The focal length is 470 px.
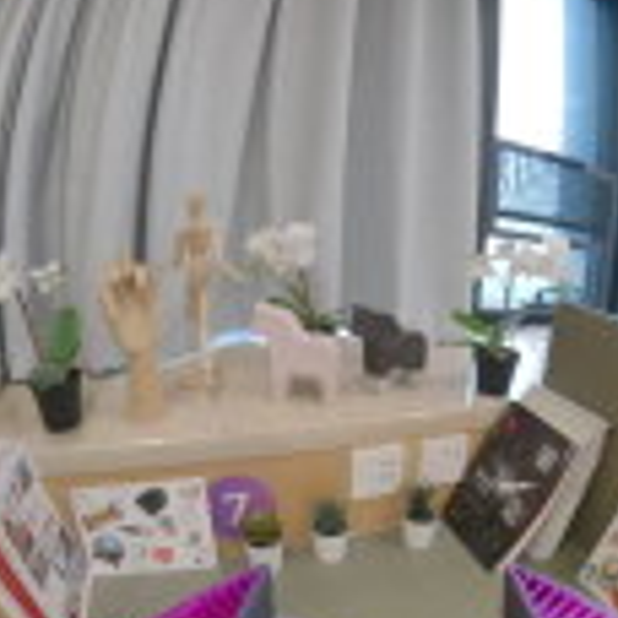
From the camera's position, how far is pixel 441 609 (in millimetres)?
548

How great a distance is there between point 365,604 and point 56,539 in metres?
0.458

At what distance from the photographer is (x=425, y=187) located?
107.3 centimetres

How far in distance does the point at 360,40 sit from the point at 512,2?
643 millimetres

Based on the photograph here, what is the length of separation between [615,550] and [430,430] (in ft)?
1.173

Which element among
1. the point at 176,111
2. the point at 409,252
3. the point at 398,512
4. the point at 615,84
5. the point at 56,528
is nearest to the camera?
the point at 56,528

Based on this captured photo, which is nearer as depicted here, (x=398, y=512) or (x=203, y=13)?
(x=398, y=512)

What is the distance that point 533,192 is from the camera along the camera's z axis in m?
1.330

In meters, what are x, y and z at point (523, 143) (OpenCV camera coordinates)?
(0.608, -0.518, 1.254)

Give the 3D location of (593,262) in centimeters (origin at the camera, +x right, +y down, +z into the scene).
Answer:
(96.8, -19.6, 143.4)

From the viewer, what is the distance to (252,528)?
0.631 meters

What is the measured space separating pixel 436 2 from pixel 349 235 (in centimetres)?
66.7

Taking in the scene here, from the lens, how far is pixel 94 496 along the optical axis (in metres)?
0.606

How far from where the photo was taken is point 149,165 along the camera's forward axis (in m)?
0.920

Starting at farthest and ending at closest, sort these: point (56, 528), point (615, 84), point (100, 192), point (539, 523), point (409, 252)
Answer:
point (615, 84)
point (409, 252)
point (100, 192)
point (539, 523)
point (56, 528)

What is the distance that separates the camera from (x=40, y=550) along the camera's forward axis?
19.12 inches

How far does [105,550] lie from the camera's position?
0.610m

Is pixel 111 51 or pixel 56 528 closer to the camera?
pixel 56 528

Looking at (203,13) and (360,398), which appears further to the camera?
(203,13)

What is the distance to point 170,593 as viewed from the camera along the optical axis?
58.5 cm

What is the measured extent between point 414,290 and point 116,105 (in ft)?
2.554

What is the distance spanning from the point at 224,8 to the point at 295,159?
1.329 ft

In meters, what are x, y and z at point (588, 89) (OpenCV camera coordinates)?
(0.906, -0.813, 1.304)
